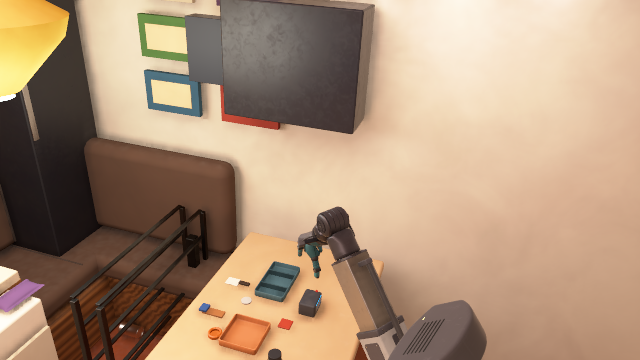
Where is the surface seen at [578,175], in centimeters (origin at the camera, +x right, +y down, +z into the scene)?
(109.0, -1.9, 202.3)

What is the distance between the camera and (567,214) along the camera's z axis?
2108mm

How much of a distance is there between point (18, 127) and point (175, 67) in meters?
0.779

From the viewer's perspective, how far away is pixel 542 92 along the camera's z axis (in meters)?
1.928

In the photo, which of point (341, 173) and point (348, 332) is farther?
point (341, 173)

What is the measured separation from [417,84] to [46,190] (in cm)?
188.5

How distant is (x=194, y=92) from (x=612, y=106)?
182.4 centimetres

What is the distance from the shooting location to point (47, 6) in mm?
1382

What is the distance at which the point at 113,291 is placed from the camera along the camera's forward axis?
1904 mm

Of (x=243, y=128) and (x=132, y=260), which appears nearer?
(x=243, y=128)

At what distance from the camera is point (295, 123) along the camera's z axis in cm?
207.4

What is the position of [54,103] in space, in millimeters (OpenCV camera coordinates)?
(-1307, -376, 2362)

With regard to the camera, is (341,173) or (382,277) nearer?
(341,173)

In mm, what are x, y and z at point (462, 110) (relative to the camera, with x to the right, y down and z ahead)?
(610, -297, 2054)

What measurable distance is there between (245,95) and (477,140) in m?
1.029

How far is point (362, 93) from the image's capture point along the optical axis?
2053mm

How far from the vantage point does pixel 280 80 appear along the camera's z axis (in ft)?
6.594

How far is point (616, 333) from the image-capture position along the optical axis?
2.279 meters

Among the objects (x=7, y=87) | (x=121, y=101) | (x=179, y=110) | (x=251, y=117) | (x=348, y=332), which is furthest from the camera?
(x=121, y=101)

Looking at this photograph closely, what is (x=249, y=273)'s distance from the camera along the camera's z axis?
2.144m

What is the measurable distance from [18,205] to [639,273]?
302.2 cm

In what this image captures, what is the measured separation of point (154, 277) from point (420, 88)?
64.61 inches

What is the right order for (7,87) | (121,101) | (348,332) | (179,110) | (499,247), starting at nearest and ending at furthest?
(7,87) < (348,332) < (499,247) < (179,110) < (121,101)
